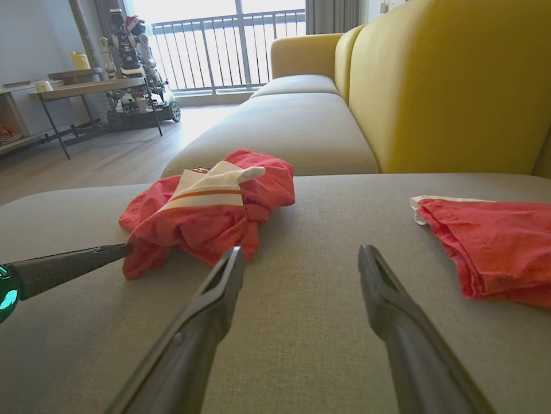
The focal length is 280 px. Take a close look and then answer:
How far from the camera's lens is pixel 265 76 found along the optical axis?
394.6 cm

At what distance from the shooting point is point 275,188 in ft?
1.039

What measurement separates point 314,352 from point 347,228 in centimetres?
15.5

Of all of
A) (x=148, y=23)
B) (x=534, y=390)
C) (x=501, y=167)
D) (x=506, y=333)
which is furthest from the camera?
(x=148, y=23)

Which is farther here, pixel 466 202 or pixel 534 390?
pixel 466 202

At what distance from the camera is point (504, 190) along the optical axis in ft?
1.332

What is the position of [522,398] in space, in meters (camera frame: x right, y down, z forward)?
(0.158, 0.123, 0.166)

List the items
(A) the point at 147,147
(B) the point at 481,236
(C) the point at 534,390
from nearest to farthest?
(C) the point at 534,390 → (B) the point at 481,236 → (A) the point at 147,147

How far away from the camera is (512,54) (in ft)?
1.541

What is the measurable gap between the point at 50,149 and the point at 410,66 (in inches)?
119.54

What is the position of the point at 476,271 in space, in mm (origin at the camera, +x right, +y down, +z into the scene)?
(161, 52, 217)

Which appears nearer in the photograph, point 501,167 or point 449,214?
point 449,214

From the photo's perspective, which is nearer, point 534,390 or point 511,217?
point 534,390

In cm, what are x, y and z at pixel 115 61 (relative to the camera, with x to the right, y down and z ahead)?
(-154.2, -140.3, 281.9)

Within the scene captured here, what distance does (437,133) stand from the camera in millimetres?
567

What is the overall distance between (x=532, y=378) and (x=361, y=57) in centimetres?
116.2

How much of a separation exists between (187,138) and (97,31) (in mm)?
2135

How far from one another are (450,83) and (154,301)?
0.606m

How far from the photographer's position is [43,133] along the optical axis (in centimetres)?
247.1

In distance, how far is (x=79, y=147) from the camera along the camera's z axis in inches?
99.73

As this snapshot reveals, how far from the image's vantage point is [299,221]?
353mm

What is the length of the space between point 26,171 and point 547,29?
2804mm

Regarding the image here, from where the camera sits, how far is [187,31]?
377.8 centimetres
